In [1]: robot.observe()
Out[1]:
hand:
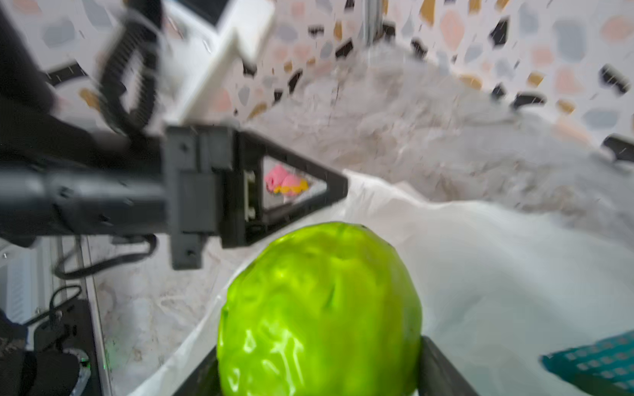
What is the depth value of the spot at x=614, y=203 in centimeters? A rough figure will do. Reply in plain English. From the viewpoint of this photo, the spot at x=614, y=203 is 33 cm away.
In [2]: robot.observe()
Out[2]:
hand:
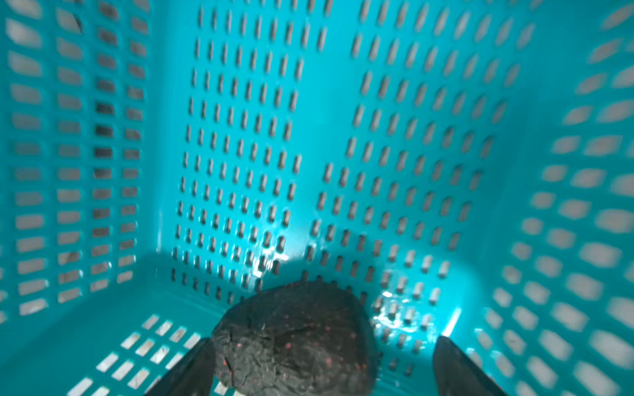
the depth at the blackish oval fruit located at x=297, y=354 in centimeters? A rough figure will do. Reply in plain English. Relative to the camera, the blackish oval fruit located at x=297, y=354 sits at a depth of 11 cm.
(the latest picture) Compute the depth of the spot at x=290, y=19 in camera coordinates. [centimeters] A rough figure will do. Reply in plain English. The z-distance from the camera to the spot at x=290, y=19 is 14 cm.
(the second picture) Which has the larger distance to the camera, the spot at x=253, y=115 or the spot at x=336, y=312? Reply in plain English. Of the spot at x=253, y=115 and the spot at x=336, y=312, the one farther from the camera is the spot at x=253, y=115.
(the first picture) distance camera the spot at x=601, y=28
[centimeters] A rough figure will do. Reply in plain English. The picture puts the spot at x=601, y=28 at a depth of 33 cm.
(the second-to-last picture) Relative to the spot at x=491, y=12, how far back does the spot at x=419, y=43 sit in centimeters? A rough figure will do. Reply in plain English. Along the optical axis, the spot at x=419, y=43 is offset behind the spot at x=491, y=12 by 15 cm.
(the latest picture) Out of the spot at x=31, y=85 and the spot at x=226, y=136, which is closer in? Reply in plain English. Comparing the spot at x=31, y=85 and the spot at x=226, y=136, the smaller distance from the camera belongs to the spot at x=31, y=85.
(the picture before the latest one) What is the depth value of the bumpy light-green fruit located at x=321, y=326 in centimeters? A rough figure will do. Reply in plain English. The z-distance from the camera to the bumpy light-green fruit located at x=321, y=326 is 7 cm.
